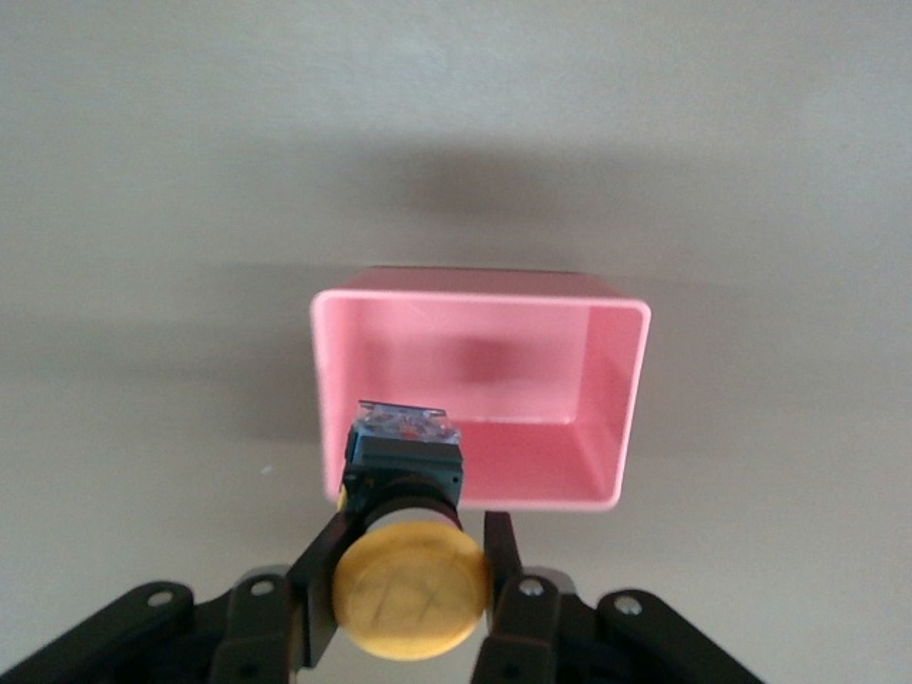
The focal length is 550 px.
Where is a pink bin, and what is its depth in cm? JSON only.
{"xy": [530, 355], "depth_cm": 31.9}
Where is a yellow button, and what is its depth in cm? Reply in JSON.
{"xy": [409, 583], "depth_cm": 12.6}
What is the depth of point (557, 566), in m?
0.380
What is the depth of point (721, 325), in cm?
31.6
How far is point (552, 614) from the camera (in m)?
0.108
